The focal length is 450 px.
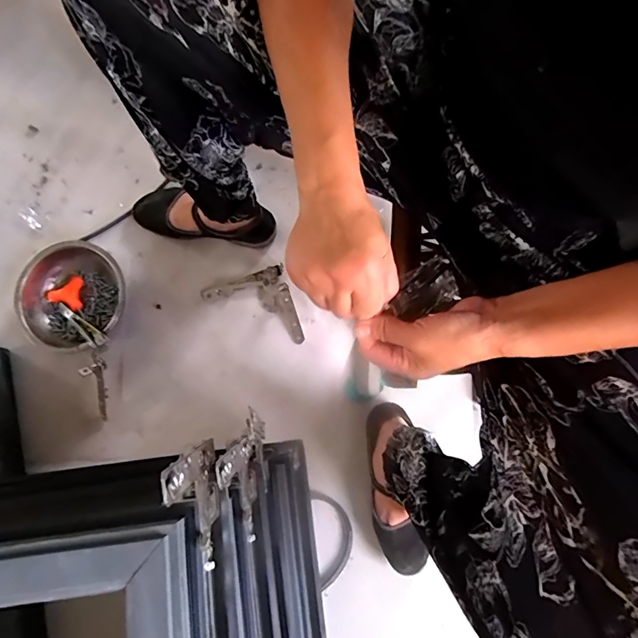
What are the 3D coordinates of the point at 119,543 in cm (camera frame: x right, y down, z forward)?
(-14.2, 16.0, 32.1)

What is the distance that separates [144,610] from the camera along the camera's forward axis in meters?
0.310

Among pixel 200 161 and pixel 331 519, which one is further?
pixel 331 519

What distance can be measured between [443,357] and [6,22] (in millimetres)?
1067

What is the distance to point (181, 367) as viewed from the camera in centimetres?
77.8

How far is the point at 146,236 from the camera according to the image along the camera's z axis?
80.7 cm

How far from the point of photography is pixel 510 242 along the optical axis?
390 mm

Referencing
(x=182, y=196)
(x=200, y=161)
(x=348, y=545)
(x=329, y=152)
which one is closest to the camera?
(x=329, y=152)

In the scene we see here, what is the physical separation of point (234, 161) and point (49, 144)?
523mm

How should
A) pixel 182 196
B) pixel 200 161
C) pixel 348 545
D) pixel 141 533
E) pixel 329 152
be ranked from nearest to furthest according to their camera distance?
pixel 141 533
pixel 329 152
pixel 200 161
pixel 348 545
pixel 182 196

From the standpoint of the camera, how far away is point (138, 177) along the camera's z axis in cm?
86.0

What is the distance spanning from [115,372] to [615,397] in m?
0.708

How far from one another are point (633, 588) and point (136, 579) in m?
0.327

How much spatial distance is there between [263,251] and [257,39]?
44.8cm

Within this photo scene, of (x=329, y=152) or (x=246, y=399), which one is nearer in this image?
(x=329, y=152)

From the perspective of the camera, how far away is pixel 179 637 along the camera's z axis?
315mm

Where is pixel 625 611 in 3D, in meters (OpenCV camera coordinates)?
(0.192, 0.183, 0.282)

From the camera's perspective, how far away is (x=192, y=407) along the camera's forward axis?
2.477 feet

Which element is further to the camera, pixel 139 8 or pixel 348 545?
pixel 348 545

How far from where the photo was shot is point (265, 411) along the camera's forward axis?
2.413 ft

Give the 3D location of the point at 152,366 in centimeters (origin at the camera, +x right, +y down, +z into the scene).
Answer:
(-28.6, 8.3, 77.2)

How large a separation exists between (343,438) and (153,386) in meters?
0.341

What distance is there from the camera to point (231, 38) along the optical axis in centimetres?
37.7
